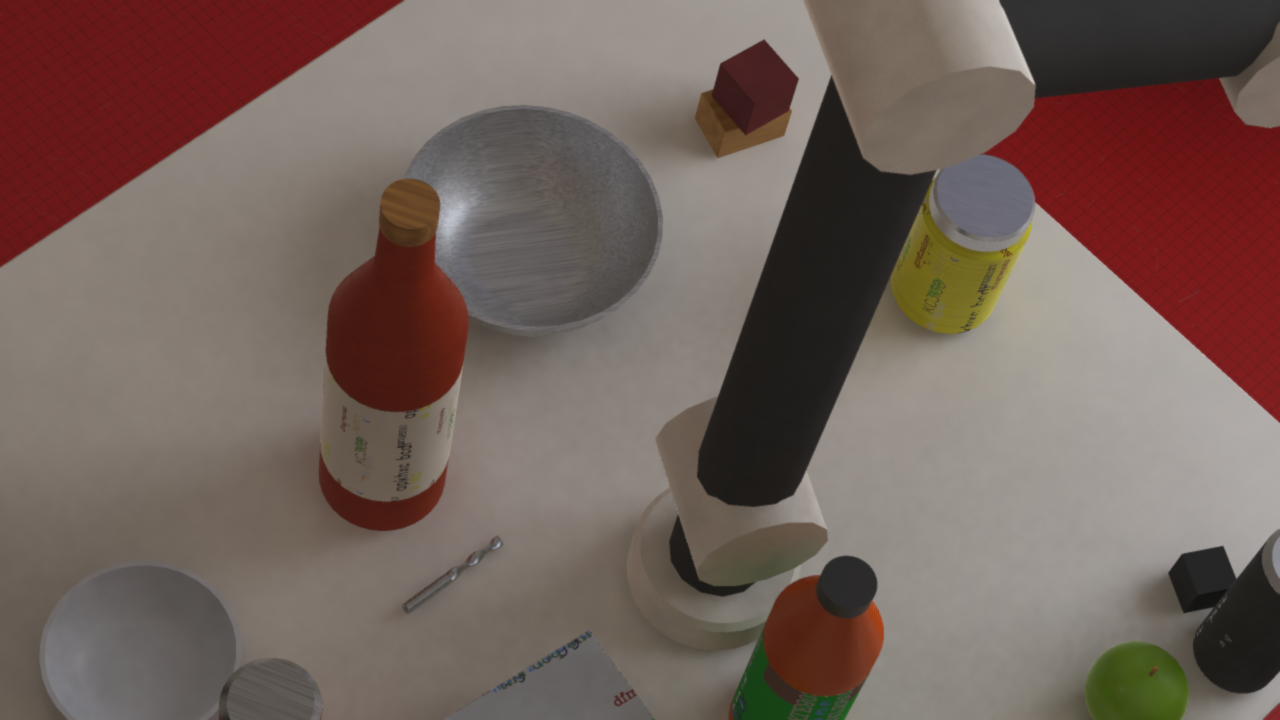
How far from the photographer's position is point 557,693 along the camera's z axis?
1.439 m

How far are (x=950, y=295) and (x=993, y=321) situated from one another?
0.067 metres

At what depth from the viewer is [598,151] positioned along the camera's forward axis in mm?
1664

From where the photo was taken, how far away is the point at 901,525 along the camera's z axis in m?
1.606

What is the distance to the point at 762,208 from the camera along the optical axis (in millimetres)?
1707

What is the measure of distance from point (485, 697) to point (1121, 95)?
1629mm

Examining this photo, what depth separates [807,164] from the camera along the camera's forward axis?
46.51 inches

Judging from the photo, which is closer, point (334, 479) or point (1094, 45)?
point (1094, 45)

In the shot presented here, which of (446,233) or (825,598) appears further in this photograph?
(446,233)

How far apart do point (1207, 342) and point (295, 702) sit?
157.9 centimetres

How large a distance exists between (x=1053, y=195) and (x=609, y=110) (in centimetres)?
115.6

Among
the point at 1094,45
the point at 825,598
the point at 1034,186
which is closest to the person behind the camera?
the point at 1094,45

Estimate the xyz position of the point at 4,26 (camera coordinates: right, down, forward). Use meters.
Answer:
(-0.657, -0.345, 2.719)

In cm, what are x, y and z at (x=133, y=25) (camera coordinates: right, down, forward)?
(-52.8, -34.9, 274.1)

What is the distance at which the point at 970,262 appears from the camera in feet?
5.239

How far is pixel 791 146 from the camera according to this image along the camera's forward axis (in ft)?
5.687

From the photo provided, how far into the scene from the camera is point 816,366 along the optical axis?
4.239ft
